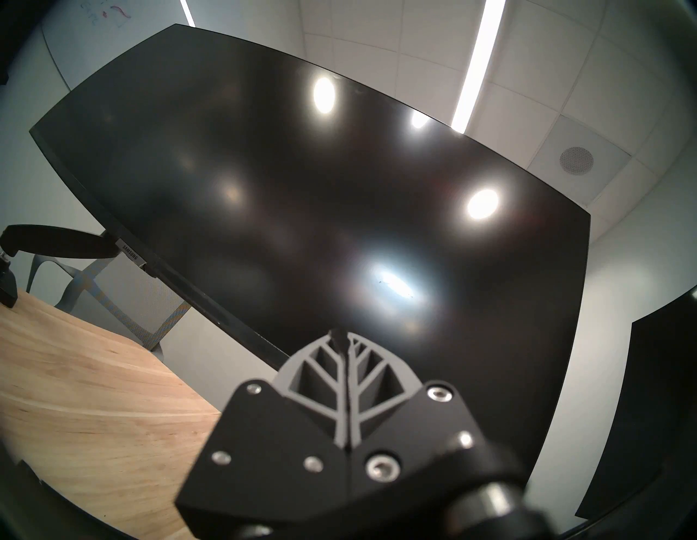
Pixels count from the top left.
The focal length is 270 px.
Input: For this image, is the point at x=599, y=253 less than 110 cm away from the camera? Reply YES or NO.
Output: NO.
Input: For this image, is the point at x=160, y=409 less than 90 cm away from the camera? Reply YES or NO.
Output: YES.
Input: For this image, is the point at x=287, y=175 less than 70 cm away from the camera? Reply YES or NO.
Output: YES.
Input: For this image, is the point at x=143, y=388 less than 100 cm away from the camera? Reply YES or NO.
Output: YES.
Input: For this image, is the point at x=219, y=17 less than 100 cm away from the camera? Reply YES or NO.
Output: NO.
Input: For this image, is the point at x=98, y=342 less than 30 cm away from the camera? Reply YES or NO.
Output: NO.
